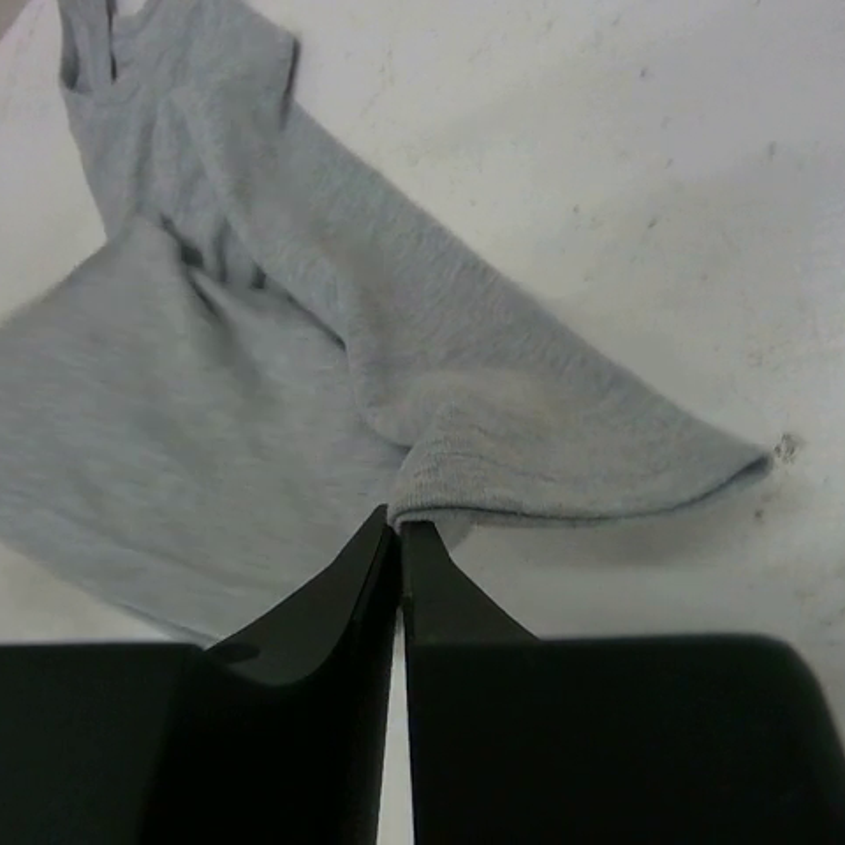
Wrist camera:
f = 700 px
Does the grey fabric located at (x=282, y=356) lie left or right of the jaws?
Options: right | left
=> left
Where along the depth axis is the grey fabric, counting from the camera?
Options: 55 centimeters | 29 centimeters
=> 29 centimeters
